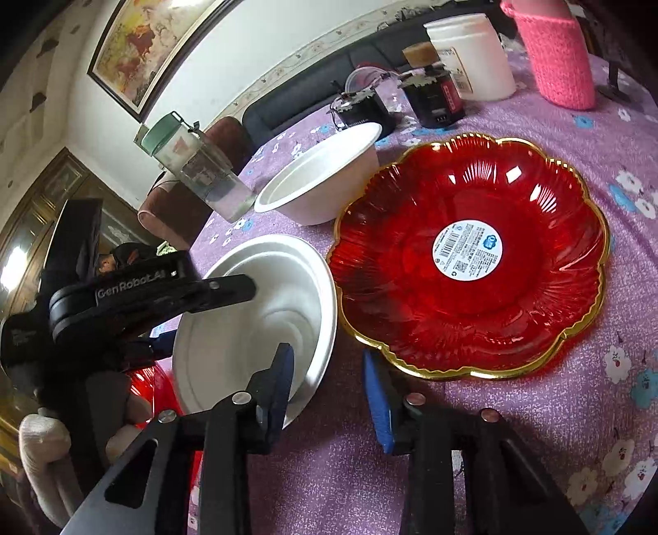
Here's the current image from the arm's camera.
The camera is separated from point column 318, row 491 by 10.2 cm.
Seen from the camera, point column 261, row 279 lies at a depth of 17.8 cm.
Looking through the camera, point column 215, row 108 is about 143.0 cm away.
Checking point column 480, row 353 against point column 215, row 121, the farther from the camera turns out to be point column 215, row 121.
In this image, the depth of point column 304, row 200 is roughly 17.5 cm.
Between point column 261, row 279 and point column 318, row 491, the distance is 14.4 cm.
